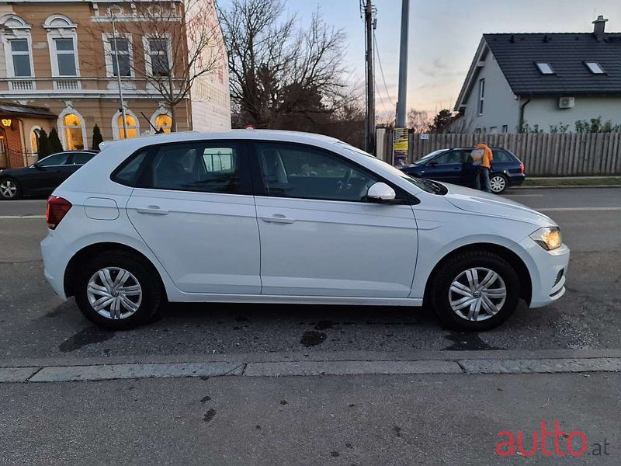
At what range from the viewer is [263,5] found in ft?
105

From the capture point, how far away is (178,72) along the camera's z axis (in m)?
22.2

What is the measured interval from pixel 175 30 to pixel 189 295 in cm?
1965

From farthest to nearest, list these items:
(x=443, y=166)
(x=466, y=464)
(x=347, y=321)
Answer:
(x=443, y=166) → (x=347, y=321) → (x=466, y=464)

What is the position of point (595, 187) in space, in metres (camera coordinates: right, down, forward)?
(10.02, -1.60, 15.30)

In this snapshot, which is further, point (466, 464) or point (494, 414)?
point (494, 414)

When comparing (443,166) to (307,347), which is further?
(443,166)

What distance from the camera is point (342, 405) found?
2768mm

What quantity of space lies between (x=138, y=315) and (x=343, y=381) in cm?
192

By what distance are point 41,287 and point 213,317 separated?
2.39 m

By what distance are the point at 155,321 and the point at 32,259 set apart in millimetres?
3421

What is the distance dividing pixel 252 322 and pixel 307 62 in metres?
34.0

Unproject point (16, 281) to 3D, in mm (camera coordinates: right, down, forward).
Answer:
(-3572, 590, 5293)

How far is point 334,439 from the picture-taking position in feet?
8.07

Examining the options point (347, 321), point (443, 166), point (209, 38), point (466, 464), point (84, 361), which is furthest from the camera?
point (209, 38)

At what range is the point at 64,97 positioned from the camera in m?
23.1

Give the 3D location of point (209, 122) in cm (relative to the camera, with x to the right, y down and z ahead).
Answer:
(-690, -759, 2988)

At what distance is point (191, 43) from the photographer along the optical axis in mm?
22750

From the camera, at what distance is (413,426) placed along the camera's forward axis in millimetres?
2572

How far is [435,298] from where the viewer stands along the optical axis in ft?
12.0

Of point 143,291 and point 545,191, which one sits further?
point 545,191

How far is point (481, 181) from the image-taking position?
11820mm

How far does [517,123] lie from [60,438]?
79.5ft
